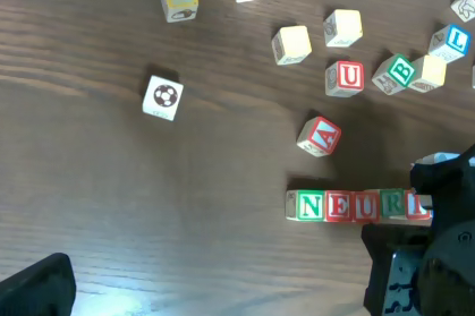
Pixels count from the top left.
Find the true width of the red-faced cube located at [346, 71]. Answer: 3.9 cm.
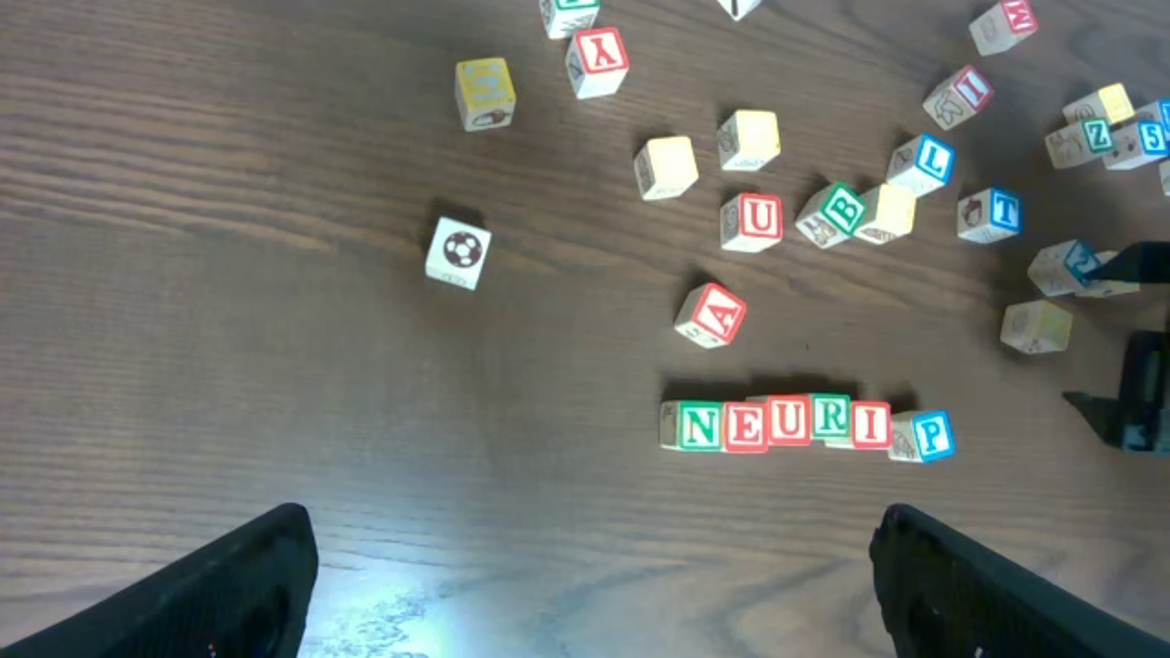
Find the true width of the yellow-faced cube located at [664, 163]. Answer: 3.9 cm.
